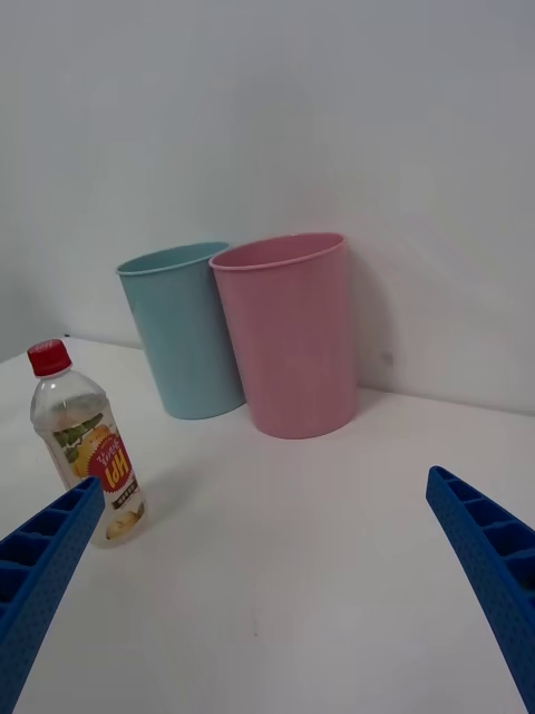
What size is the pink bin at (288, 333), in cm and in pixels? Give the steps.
Real size: about 27.0 cm
Opposite edges: (274, 237), (326, 432)
Size in pixels = sqrt((326 - 274)^2 + (432 - 237)^2) = 202 px
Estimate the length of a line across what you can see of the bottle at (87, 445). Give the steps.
Real size: about 20.4 cm
Opposite edges: (35, 346), (132, 530)
Size in pixels = sqrt((132 - 35)^2 + (530 - 346)^2) = 208 px
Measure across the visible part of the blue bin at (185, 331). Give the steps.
Real size: about 26.6 cm
Opposite edges: (171, 249), (199, 418)
Size in pixels = sqrt((199 - 171)^2 + (418 - 249)^2) = 171 px
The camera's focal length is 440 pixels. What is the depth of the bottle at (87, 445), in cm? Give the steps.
Distance from the camera = focal length * real size / size in pixels = 440 * 20.4 / 208 = 43.2 cm
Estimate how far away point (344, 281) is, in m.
0.506
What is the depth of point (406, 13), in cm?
42.1
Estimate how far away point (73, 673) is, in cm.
32.8
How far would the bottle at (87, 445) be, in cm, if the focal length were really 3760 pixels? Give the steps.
Distance from the camera = focal length * real size / size in pixels = 3760 * 20.4 / 208 = 368.8 cm
